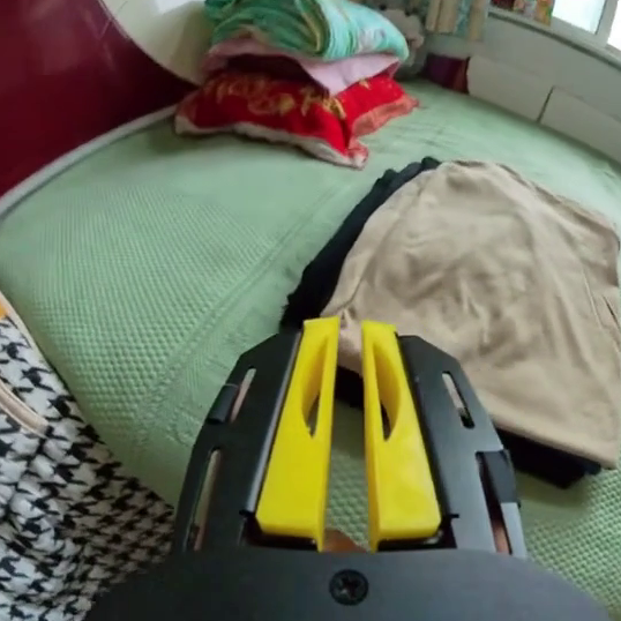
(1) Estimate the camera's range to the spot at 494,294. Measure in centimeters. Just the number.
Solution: 19.2
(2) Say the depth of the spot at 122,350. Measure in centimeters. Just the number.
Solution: 20.9
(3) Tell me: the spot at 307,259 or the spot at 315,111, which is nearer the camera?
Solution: spot at 307,259
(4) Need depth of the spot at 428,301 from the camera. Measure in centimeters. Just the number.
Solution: 19.3
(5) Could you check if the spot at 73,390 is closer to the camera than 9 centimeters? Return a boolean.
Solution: False
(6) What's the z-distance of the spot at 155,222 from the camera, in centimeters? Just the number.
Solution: 31.3
